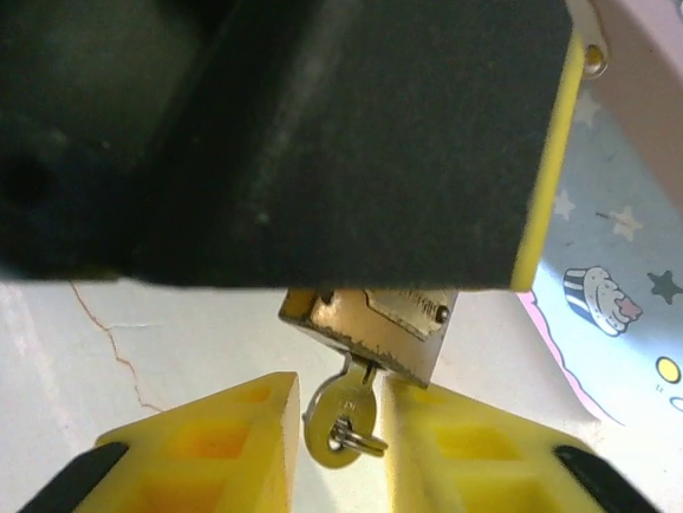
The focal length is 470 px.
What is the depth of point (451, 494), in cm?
5.4
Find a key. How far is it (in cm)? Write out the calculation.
Position in the image: (342, 411)
Endpoints: (304, 417), (376, 407)
Size in the image = √((376 − 304)² + (417 − 407)²) = 73 px
Real size ≈ 1.2 cm
Depth = focal length × real size / size in the image = 470 × 1.2 / 73 = 7.7 cm
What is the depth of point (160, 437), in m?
0.066
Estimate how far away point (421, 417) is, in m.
0.072
